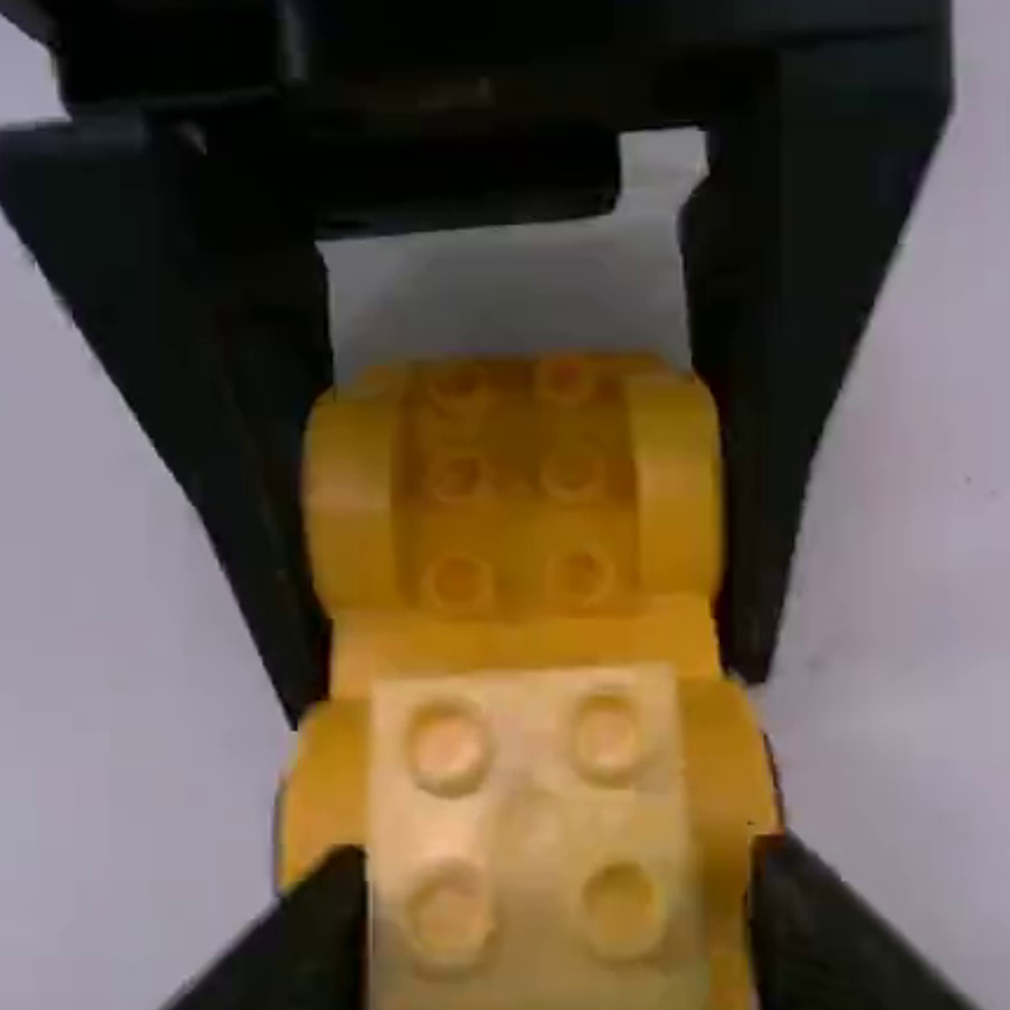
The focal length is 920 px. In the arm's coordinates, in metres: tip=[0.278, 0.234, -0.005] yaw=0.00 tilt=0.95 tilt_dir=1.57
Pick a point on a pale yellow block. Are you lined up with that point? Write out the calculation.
Pale yellow block: pixel (526, 894)
Going straight down, the gripper lands at: (569, 891)
Offset right in the picture ≈ -0.005 m
Offset up in the picture ≈ -0.002 m
Picture right, in the arm's axes = (cos(yaw), sin(yaw)) = (cos(0.00), sin(0.00)) = (1.000, 0.000)
Picture up, in the arm's axes = (-sin(yaw), cos(yaw)) = (0.000, 1.000)
Move = offset right × picture right + offset up × picture up = -0.005 × (1.000, 0.000) + (-0.002) × (0.000, 1.000) = (-0.005, -0.002) m
Goal = tip + move = (0.278, 0.234) + (-0.005, -0.002) = (0.273, 0.232) m
Length of the move = √((-0.005)² + (-0.002)²) = 0.005 m
Lined up (within 0.02 m)? 0.005 < 0.02, so yes
